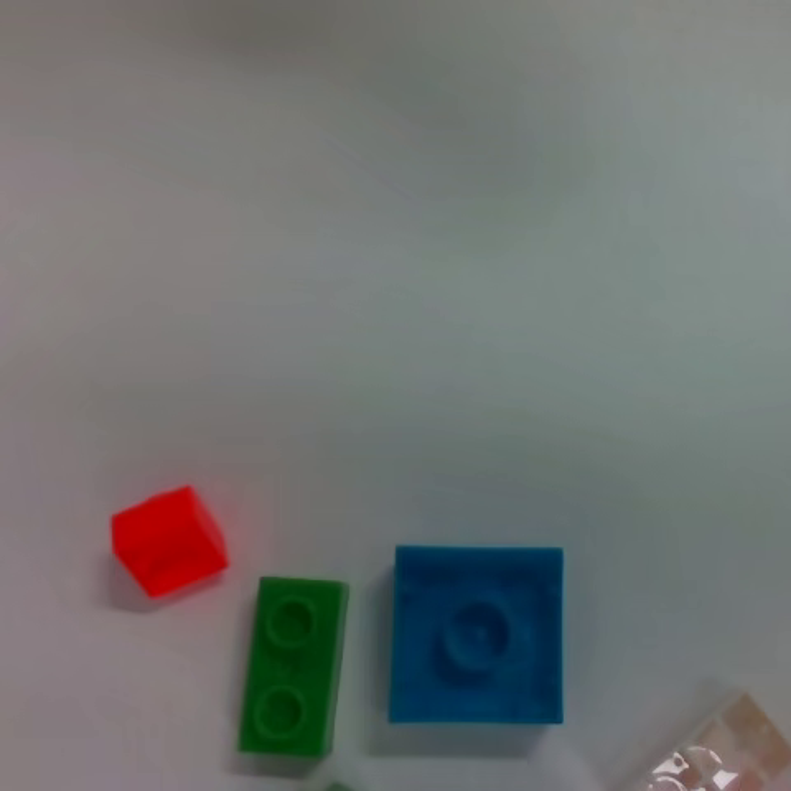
1. Quick check: width of the blue block at pixel (x=478, y=622)? Answer in a sentence.
The estimated width of the blue block at pixel (x=478, y=622) is 3.1 cm.
2. Measure longest side of the green block at pixel (x=299, y=633). Answer in a sentence.
Lengthwise, the green block at pixel (x=299, y=633) comes in at around 3.0 cm.
3. width of the green block at pixel (x=299, y=633)? Answer in a sentence.
The green block at pixel (x=299, y=633) measures 1.6 cm across.
